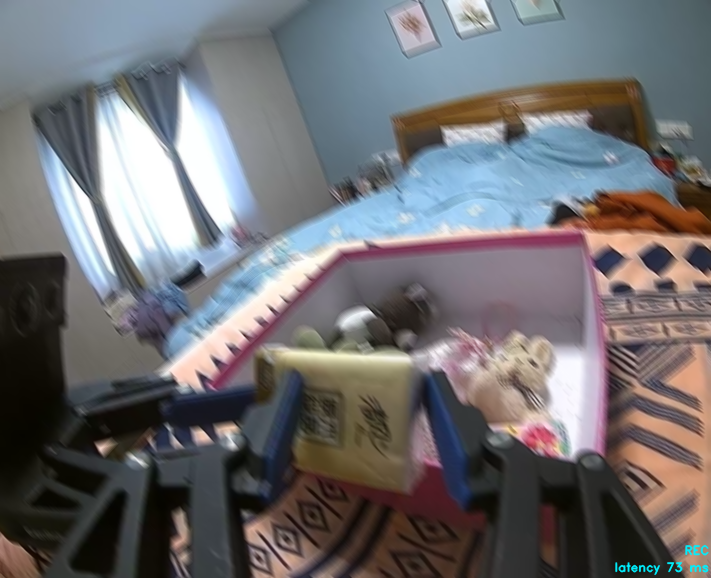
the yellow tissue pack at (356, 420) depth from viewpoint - 0.4 feet
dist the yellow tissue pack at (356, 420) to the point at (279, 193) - 8.6 feet
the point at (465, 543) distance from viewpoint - 0.5 feet
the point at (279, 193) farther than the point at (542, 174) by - 4.5 feet
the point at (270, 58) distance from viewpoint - 7.6 feet
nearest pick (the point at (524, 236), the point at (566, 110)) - The point at (524, 236)
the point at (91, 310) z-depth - 5.1 feet
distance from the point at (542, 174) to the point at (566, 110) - 2.3 feet
